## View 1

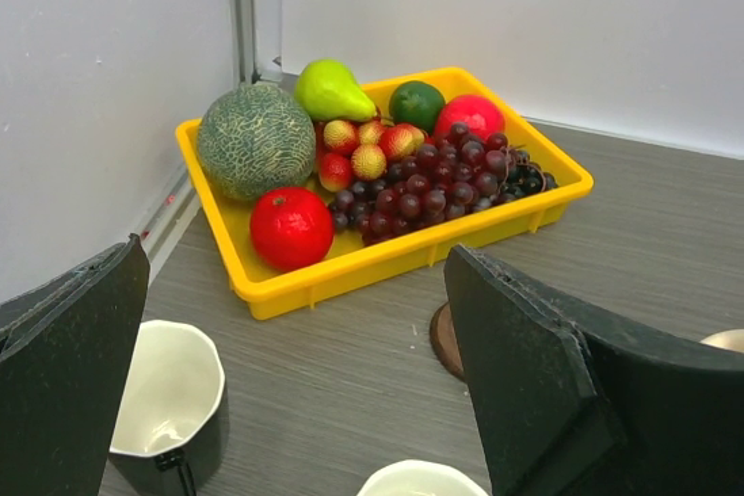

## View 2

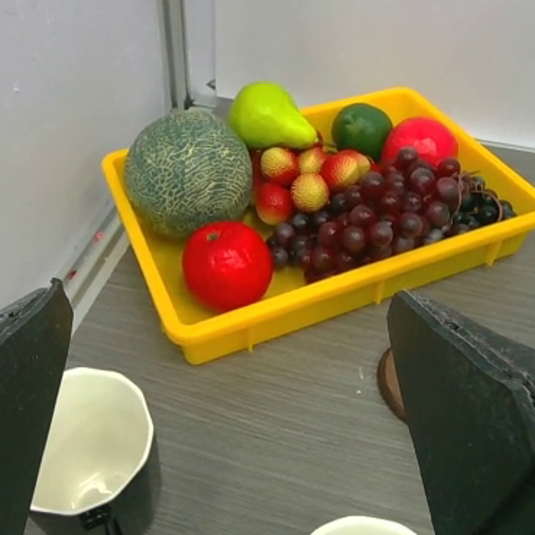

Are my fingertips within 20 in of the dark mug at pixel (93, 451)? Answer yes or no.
yes
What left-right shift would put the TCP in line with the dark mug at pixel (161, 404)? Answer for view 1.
left: 4.0 in
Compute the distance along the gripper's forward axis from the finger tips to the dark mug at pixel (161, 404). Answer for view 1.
1.8 in
